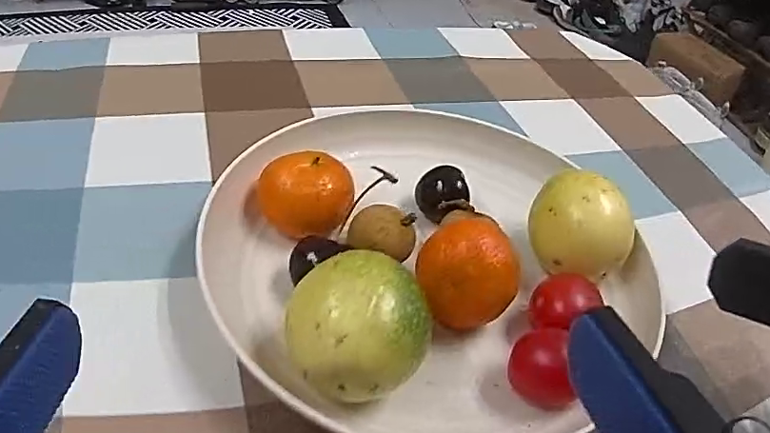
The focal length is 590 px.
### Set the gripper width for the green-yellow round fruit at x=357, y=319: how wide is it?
5.4 centimeters

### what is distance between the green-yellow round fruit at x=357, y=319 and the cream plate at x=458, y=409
7.2 centimeters

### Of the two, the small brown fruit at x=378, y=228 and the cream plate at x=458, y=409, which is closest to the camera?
The cream plate

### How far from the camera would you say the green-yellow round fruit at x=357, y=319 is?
19.9 centimeters

